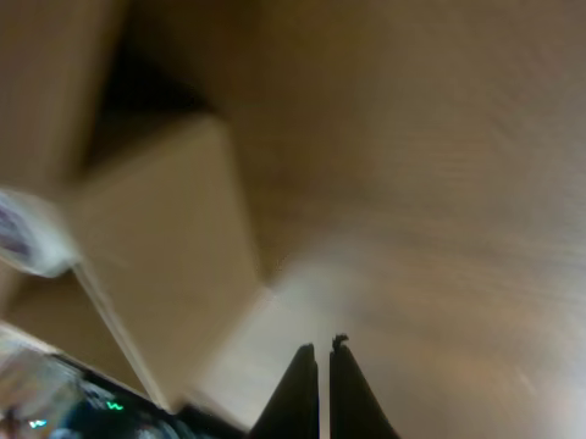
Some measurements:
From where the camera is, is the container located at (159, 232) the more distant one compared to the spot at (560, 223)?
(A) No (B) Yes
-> B
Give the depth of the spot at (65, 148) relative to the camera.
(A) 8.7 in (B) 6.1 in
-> B
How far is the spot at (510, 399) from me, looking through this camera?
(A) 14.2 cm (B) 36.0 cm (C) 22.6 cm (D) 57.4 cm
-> C
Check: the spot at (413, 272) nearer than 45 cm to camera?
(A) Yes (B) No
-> A
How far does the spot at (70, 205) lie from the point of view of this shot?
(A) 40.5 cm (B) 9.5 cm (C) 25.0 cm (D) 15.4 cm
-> D
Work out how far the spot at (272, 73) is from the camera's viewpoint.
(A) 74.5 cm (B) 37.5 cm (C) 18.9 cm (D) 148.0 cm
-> C
